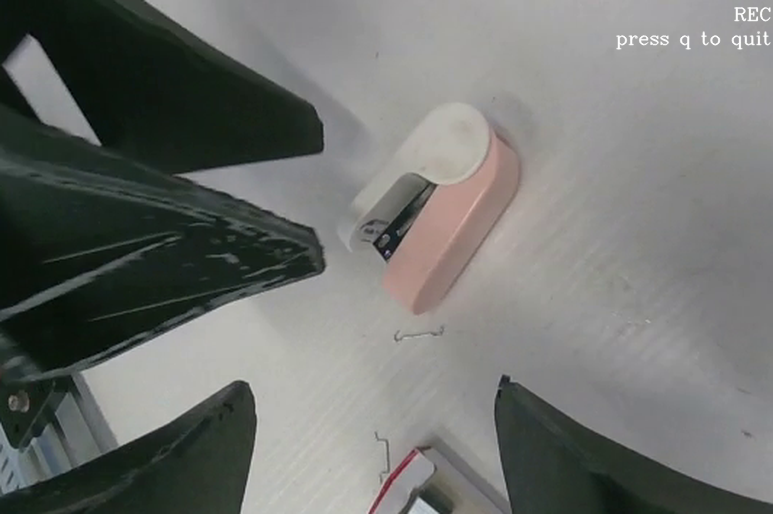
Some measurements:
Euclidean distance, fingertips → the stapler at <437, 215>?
Roughly 6.5 cm
